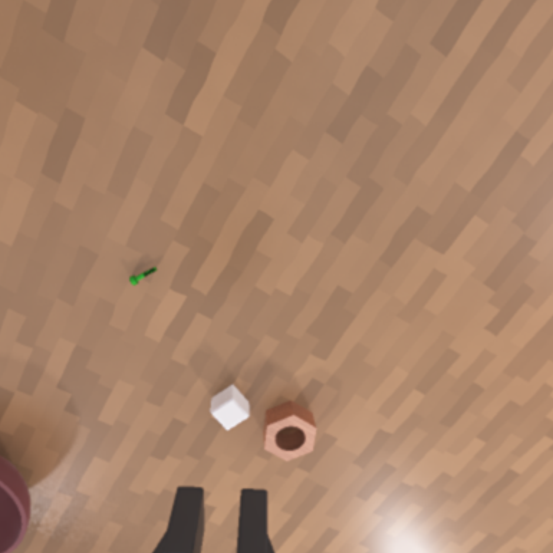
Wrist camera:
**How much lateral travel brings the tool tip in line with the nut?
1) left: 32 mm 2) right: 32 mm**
2)

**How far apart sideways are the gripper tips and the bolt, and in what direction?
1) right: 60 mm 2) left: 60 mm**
2)

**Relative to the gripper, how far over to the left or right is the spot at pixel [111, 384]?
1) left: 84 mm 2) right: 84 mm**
1)

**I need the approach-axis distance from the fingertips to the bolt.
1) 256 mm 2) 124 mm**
2)

